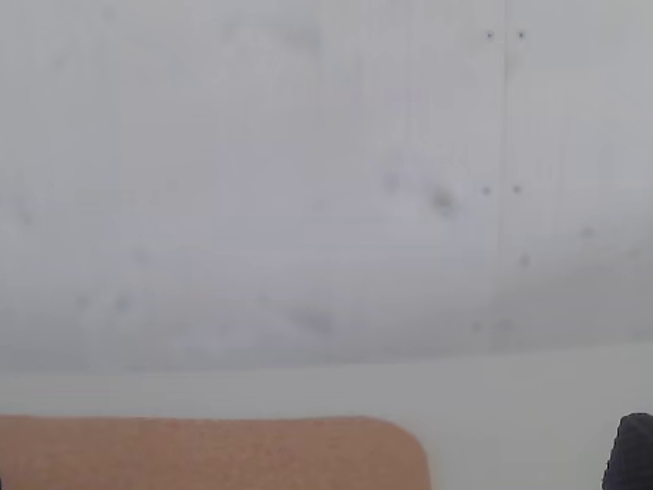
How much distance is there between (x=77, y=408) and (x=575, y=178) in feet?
1.741

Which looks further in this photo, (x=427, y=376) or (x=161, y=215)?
(x=161, y=215)

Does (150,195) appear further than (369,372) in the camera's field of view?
Yes

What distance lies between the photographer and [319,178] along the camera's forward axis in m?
0.759

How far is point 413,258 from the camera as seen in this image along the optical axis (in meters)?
0.799

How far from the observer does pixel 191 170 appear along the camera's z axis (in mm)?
755

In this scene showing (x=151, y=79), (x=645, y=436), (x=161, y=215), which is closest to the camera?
(x=645, y=436)

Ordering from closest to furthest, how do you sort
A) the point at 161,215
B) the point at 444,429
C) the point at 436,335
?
the point at 444,429, the point at 161,215, the point at 436,335

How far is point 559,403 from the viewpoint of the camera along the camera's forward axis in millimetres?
457

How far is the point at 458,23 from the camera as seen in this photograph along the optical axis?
68.8 centimetres

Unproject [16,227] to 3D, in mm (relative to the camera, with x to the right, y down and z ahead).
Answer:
(-330, -21, 781)

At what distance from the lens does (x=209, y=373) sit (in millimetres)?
503

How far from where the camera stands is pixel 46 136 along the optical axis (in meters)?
0.736

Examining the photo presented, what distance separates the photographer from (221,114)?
0.730 meters

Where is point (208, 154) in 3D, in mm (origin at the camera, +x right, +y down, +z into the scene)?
(-113, -87, 748)

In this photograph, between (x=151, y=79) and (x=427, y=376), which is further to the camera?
(x=151, y=79)

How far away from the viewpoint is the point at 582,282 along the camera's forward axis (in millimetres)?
813

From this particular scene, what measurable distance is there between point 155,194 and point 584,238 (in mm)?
443

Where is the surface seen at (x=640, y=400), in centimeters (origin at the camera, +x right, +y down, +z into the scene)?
(19.8, 9.7, 44.9)

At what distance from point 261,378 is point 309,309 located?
13.04 inches

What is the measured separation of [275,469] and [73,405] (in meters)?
0.149

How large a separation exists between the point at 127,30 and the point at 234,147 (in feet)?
0.510

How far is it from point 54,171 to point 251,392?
39.1 centimetres
